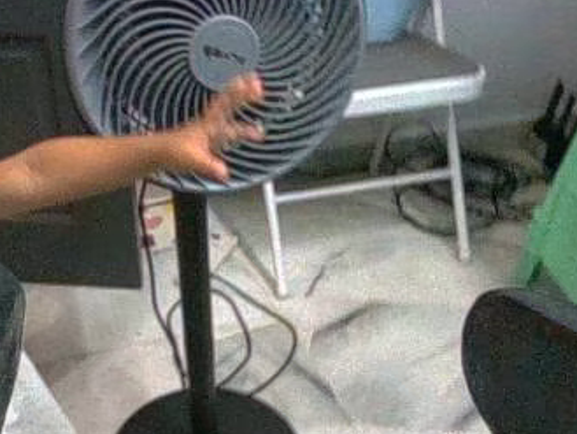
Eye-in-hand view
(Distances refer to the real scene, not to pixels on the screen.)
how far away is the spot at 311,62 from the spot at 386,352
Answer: Roughly 30.0 inches.
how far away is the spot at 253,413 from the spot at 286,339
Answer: Roughly 7.9 inches.
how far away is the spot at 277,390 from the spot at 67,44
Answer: Roughly 30.2 inches.
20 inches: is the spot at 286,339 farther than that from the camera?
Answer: Yes.
